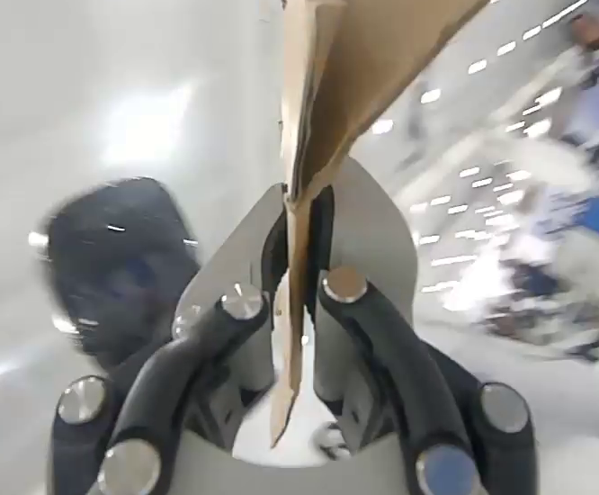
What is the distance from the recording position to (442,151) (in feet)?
20.843

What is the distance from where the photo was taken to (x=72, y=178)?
3.497 m

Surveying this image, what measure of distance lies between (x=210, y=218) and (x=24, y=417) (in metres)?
2.442

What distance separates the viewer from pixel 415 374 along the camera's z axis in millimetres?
75

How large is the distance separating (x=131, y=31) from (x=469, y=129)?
498.2cm

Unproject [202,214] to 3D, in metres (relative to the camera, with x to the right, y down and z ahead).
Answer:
(-0.903, -0.319, 4.272)

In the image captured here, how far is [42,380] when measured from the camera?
3.883m

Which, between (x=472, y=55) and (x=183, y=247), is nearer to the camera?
(x=183, y=247)

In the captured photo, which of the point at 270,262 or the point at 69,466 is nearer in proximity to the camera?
the point at 69,466

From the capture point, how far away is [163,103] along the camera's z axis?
3.671 m

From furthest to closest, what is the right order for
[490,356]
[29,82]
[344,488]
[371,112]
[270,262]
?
[29,82]
[490,356]
[270,262]
[371,112]
[344,488]

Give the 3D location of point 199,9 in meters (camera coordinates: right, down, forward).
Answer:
(-0.840, -2.084, 3.513)

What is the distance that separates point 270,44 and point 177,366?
173.72 inches

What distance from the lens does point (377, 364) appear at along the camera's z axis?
3.08 inches

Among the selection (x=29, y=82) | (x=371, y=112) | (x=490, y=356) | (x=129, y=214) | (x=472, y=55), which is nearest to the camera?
(x=371, y=112)

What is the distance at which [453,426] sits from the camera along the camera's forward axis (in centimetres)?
6.8

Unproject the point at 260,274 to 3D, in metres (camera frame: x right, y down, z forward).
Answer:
(-0.008, 0.006, 0.099)

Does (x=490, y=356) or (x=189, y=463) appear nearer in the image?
(x=189, y=463)

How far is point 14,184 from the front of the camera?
3277 mm

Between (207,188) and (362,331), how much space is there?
4.253 metres

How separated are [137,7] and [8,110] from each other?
1316 mm

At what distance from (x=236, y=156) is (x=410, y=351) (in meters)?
4.320

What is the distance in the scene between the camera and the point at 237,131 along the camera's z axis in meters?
4.175
